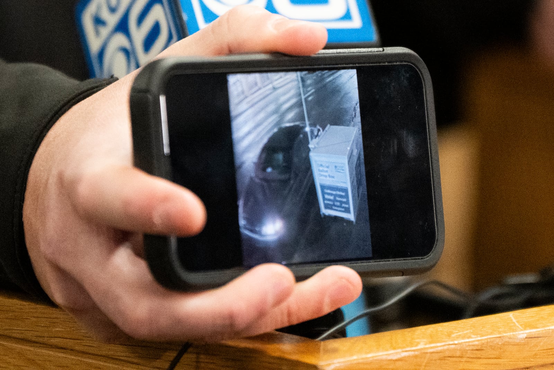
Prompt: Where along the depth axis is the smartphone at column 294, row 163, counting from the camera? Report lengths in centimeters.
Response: 34.9 centimeters

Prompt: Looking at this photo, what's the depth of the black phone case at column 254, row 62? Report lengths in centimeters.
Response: 34.2 centimeters

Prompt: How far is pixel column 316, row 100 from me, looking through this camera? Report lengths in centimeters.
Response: 35.3 centimeters

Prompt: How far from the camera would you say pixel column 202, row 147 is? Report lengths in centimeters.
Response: 33.6 centimeters

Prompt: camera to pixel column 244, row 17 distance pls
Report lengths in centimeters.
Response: 35.1 centimeters

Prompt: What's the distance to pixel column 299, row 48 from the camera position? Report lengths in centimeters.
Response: 34.2 centimeters

